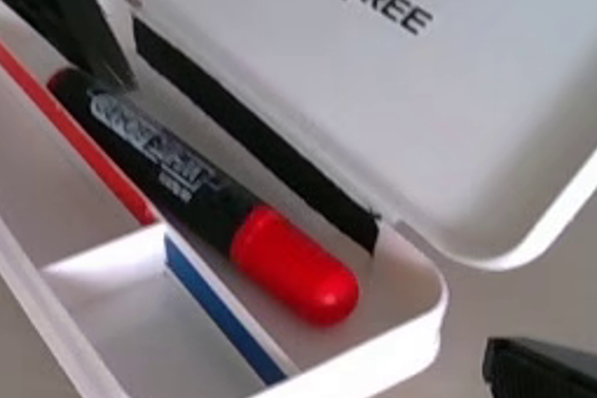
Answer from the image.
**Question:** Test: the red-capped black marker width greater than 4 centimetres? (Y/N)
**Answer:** N.

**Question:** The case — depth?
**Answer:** 23.8 centimetres.

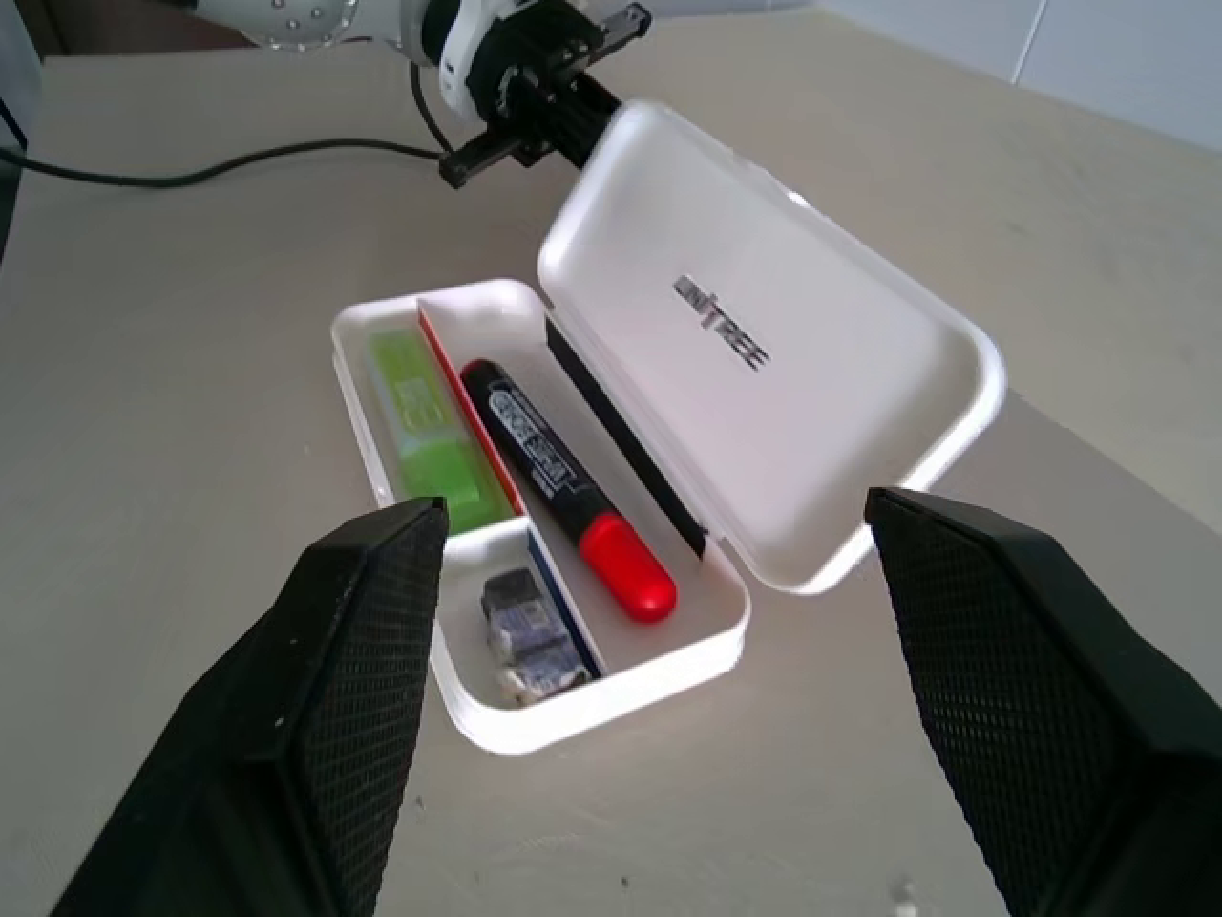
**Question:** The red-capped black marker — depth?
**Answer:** 22.2 centimetres.

